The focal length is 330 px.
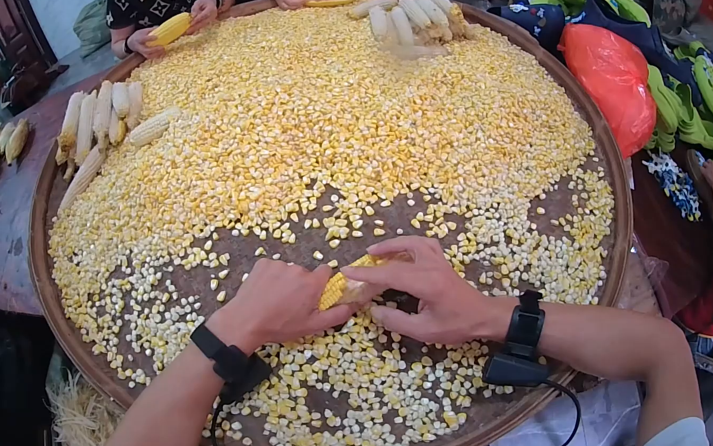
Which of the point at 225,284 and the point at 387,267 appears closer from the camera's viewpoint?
the point at 387,267

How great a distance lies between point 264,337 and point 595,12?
91.1cm

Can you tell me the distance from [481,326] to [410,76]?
47.4cm

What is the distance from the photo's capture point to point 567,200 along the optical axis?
18.16 inches

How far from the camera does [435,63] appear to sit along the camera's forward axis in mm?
627

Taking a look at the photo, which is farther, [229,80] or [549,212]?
[229,80]

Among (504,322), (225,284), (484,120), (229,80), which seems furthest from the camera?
(229,80)

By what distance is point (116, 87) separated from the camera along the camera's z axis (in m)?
0.578

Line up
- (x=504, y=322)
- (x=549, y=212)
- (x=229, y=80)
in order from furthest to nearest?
(x=229, y=80) > (x=549, y=212) > (x=504, y=322)

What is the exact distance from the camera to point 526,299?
12.40 inches

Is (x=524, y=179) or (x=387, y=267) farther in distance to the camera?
(x=524, y=179)

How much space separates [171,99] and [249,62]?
0.194 meters

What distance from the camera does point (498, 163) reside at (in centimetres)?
50.3

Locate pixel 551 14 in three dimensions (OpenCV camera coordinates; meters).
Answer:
(0.497, -0.511, 0.580)

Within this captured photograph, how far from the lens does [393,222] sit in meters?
0.458

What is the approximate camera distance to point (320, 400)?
348 millimetres

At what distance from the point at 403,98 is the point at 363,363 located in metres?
0.426

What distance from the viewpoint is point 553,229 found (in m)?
0.440

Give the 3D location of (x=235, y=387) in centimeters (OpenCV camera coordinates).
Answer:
(-13.4, 18.7, 31.6)

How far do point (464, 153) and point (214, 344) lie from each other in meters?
0.453

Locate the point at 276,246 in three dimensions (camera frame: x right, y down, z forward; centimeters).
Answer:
(-11.1, 3.2, 44.3)

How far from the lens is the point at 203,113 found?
0.506m

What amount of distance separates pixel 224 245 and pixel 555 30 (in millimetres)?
874
